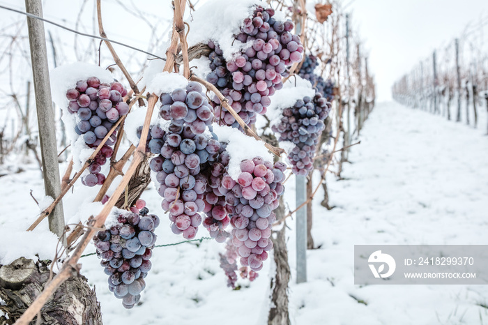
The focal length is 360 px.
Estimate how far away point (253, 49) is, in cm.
62.4
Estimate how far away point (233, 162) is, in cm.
46.8
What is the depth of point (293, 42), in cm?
63.7
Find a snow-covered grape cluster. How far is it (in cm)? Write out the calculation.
Position in the image: (183, 155)
Opposite edges: (183, 236), (190, 81)
Apparent size = sqrt((190 - 183)^2 + (236 - 81)^2) = 155 px
Actual size ≈ 19.3 cm
Depth = focal length * actual size / apparent size = 360 * 19.3 / 155 = 44.8 cm
